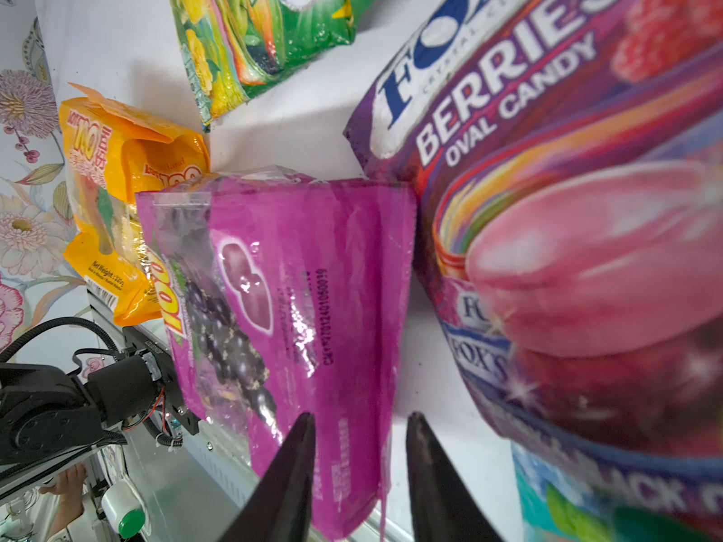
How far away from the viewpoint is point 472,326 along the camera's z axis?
0.279 feet

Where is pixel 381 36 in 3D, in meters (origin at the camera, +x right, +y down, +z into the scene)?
(0.009, -0.097, 0.129)

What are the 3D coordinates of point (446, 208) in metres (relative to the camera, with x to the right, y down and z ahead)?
(0.023, -0.016, 0.083)

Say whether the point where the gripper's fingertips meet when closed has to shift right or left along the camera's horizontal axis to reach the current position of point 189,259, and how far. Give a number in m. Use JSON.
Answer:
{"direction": "left", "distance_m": 0.076}

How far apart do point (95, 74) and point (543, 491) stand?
0.502 meters

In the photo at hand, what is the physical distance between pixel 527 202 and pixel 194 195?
0.119 meters

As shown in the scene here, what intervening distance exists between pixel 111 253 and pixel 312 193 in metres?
0.268

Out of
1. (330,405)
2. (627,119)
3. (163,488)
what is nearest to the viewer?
(627,119)

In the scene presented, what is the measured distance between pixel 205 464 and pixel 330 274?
38.2 centimetres

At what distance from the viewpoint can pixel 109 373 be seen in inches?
13.47

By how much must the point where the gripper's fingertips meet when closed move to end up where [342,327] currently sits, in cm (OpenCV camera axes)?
(-0.4, -2.9, 0.6)

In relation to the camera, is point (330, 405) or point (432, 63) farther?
point (330, 405)

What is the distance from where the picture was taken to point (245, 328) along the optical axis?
124 mm

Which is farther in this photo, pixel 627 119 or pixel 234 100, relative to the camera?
pixel 234 100

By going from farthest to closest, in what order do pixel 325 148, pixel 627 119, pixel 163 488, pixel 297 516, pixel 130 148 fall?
pixel 163 488, pixel 130 148, pixel 325 148, pixel 297 516, pixel 627 119

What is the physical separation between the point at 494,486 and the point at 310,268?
131mm

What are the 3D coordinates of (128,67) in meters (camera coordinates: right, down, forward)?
(-0.223, -0.182, 0.278)

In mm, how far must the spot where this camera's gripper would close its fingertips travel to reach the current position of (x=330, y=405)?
15

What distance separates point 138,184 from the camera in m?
0.195

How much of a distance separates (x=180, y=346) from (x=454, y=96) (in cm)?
18.7

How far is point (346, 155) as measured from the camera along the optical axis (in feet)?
0.502

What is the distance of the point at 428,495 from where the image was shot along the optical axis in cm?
6.9

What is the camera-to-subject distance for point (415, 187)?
0.096 metres

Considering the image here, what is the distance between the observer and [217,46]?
0.156m

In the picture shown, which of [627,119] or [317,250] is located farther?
[317,250]

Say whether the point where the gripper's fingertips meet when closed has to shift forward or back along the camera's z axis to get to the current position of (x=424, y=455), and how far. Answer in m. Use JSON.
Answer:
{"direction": "back", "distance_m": 0.021}

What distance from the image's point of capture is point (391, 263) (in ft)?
0.334
